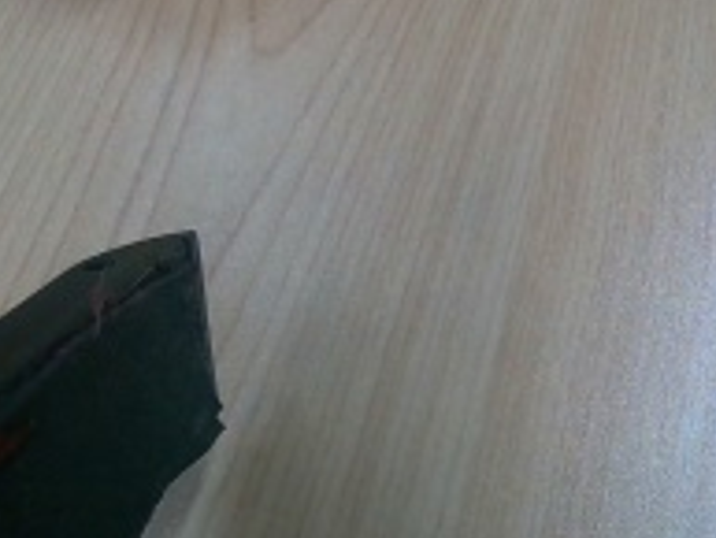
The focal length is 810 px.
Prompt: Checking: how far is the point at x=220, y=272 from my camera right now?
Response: 11.9cm

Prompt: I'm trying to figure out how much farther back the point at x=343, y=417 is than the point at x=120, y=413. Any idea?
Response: 2.9cm

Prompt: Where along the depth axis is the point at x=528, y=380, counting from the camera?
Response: 10.5cm

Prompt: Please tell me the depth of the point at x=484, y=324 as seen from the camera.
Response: 10.9cm

